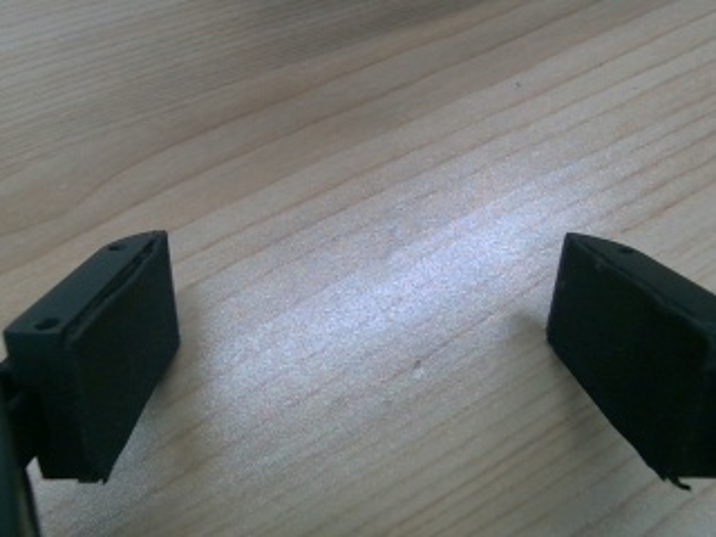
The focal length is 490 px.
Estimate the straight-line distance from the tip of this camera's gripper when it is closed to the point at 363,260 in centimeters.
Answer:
0.4

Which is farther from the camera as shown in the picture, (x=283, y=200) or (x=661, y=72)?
(x=661, y=72)

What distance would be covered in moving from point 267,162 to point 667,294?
0.289 feet

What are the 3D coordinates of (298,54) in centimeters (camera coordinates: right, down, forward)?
(-1.7, -6.1, 13.7)

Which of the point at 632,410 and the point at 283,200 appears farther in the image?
the point at 283,200

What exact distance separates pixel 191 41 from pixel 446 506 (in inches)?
5.31

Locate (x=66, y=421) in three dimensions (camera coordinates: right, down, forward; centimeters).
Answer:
(-3.9, 2.0, 6.3)

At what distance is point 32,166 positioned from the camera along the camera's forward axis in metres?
0.12

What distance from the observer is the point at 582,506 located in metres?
0.09

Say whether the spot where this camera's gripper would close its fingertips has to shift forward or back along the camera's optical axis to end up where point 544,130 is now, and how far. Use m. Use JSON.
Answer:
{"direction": "forward", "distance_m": 0.022}

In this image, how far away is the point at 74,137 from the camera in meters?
0.12

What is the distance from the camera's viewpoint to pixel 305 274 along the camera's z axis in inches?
4.26

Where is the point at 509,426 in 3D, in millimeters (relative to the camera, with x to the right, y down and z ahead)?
(30, 31, 97)

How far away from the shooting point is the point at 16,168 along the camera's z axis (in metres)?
0.12

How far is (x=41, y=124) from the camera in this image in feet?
0.40

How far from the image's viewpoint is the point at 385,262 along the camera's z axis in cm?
11.0

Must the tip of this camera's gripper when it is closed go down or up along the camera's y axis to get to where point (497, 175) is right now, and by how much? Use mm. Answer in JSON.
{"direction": "up", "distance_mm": 19}

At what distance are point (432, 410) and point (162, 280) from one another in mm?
57

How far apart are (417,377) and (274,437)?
3.1cm

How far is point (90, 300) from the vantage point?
2.59 inches

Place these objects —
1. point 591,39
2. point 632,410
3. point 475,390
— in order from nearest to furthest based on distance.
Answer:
point 632,410
point 475,390
point 591,39

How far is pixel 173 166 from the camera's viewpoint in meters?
0.12

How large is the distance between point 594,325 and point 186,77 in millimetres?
117

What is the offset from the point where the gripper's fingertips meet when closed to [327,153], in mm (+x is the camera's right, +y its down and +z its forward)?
(-7, -24, 15)

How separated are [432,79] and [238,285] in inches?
3.10

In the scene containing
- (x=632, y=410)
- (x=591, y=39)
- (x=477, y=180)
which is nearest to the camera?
(x=632, y=410)
